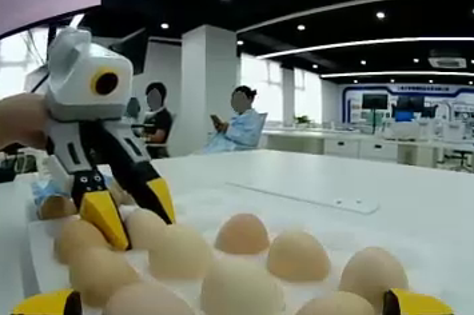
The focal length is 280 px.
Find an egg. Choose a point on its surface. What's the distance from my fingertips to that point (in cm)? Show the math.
Where the fingertips would meet: at (254, 279), depth: about 12.8 cm
Egg: at (243, 235), depth: about 20.4 cm
Ahead = object depth - fingertip depth = 20.4 - 12.8 = 7.6 cm
Right of the fingertips: about -0.2 cm
Down from the fingertips: about -0.2 cm
Distance = sqrt(ahead^2 + right^2 + down^2) = sqrt(7.6^2 + (-0.2)^2 + (-0.2)^2) = 7.6 cm
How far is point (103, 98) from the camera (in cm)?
23.6
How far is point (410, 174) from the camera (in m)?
0.686
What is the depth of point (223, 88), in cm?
455.9
